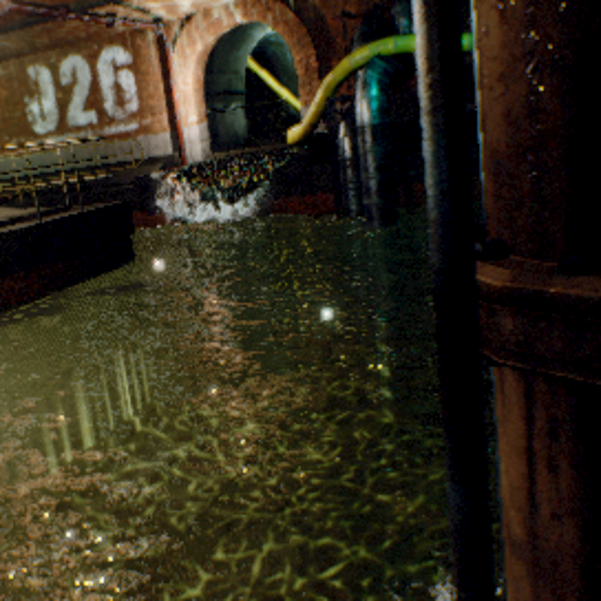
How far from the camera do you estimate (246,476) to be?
13.2 m

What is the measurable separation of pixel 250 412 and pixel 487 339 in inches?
558

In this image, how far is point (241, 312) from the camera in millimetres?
19412

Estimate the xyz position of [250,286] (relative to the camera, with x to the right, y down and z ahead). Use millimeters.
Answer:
(-1463, -386, 19111)

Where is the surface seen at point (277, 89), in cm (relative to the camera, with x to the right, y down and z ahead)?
(-114, -855, 2891)

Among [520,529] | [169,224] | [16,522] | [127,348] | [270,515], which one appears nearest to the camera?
[520,529]

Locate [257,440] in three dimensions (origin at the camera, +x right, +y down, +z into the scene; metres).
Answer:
(-0.97, 2.85, 14.40)

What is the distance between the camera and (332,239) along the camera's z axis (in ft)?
58.6

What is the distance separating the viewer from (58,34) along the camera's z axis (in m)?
20.2

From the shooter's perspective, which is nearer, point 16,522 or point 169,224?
point 16,522

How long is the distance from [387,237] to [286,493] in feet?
17.5

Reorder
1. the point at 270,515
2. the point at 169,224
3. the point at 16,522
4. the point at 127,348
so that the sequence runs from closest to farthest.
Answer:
the point at 16,522
the point at 270,515
the point at 127,348
the point at 169,224

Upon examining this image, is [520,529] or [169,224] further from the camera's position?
[169,224]

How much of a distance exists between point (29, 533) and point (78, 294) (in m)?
4.24

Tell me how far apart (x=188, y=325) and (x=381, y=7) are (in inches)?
375

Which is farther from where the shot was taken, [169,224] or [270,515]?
[169,224]

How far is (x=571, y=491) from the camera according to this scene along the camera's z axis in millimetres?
1929

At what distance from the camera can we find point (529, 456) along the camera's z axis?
80.6 inches

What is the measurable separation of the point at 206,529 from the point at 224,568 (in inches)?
39.5

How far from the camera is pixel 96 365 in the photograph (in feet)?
42.3

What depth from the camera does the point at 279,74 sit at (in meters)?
29.6

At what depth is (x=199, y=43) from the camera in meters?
20.0

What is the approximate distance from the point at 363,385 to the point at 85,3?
35.4 feet
